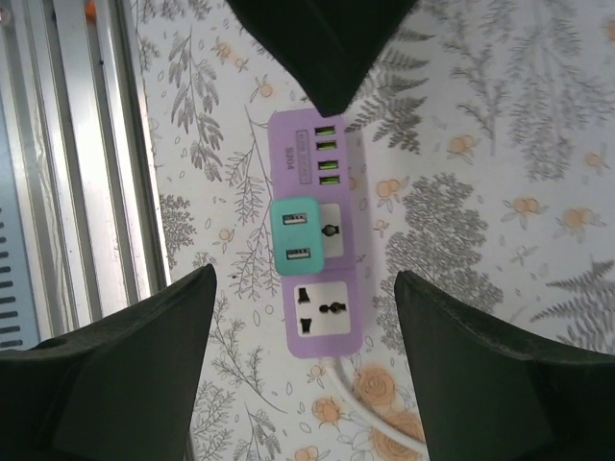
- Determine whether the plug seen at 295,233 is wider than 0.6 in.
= yep
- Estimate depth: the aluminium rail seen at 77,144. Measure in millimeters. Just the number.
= 276
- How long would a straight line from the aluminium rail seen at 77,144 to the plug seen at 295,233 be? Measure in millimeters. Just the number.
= 195
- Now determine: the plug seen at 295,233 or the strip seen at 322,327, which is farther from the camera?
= strip
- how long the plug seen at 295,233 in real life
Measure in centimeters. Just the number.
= 3.9
